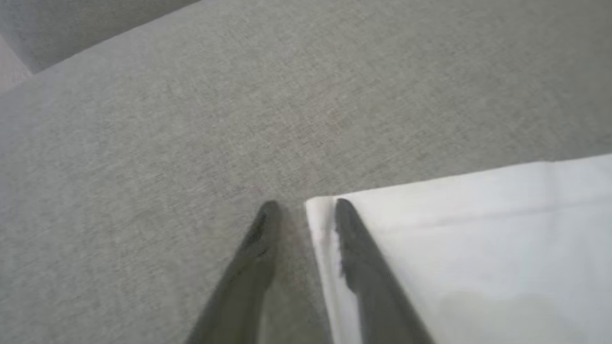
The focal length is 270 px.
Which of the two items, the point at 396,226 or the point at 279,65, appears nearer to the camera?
the point at 396,226

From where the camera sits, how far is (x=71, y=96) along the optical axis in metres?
0.124

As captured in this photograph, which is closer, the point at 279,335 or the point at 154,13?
the point at 279,335

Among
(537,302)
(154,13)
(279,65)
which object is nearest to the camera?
(537,302)

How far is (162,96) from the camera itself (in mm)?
120

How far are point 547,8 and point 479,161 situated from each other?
96 mm

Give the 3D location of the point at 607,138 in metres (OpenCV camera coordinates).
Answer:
(0.126, -0.014, 0.108)

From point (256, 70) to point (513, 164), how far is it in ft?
0.369

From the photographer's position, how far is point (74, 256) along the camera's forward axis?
3.77 inches

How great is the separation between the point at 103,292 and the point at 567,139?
18.7 cm

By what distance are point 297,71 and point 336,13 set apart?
40 millimetres

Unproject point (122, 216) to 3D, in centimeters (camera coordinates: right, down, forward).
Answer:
(-6.9, 1.7, 10.0)

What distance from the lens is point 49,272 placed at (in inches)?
3.70

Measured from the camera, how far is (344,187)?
102 mm

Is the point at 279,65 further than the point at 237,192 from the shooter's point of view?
Yes

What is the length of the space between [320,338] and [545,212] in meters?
0.092

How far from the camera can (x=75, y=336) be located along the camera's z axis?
0.286ft

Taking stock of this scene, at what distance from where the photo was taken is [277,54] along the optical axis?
0.125 m

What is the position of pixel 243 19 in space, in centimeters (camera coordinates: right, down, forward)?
(-3.1, -7.6, 13.7)

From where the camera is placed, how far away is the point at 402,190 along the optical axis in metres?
0.101

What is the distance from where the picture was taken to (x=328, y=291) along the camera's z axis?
0.089 meters

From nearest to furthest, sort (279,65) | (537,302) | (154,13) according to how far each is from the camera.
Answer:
1. (537,302)
2. (279,65)
3. (154,13)

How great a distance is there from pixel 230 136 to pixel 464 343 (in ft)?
0.360
